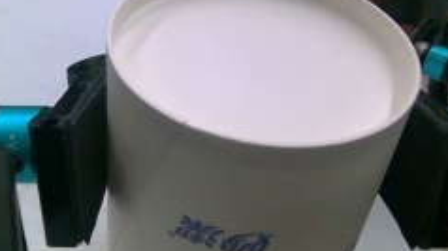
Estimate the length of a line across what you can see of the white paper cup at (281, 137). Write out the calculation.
True span ~ 5.3 cm
Edge pixels: (109, 133), (395, 140)
Span in the image = sqrt((395 - 109)**2 + (140 - 133)**2) = 286 px
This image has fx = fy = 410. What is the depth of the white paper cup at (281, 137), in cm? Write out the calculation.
Depth = focal length * true span / span in the image = 410 * 5.3 / 286 = 7.6 cm
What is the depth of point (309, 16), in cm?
9.7
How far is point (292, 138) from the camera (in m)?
0.069
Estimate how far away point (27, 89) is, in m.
0.339
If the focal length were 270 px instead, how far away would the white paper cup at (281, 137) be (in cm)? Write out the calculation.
Depth = focal length * true span / span in the image = 270 * 5.3 / 286 = 5.0 cm
